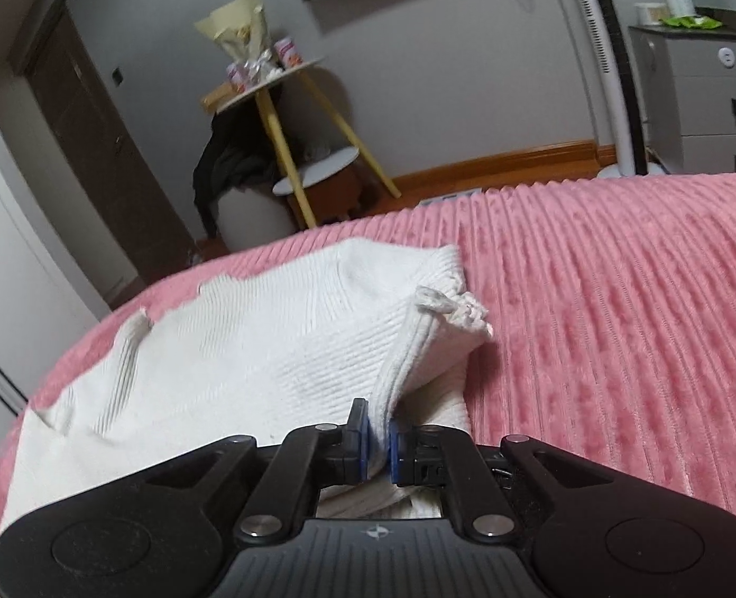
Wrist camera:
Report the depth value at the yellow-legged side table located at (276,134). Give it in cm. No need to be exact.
Approximately 132cm.

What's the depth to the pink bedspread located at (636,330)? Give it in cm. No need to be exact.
It's about 13cm away.

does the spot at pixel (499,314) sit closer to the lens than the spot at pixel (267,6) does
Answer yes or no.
Yes

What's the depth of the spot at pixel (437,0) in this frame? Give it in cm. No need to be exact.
Its depth is about 114cm.

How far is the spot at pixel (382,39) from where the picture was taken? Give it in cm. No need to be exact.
It's about 132cm away.

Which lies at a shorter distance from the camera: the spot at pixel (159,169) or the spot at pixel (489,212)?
The spot at pixel (489,212) is nearer the lens.

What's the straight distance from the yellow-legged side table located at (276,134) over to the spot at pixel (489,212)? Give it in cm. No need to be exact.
It comes to 127cm.

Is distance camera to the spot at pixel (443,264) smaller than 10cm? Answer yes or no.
No

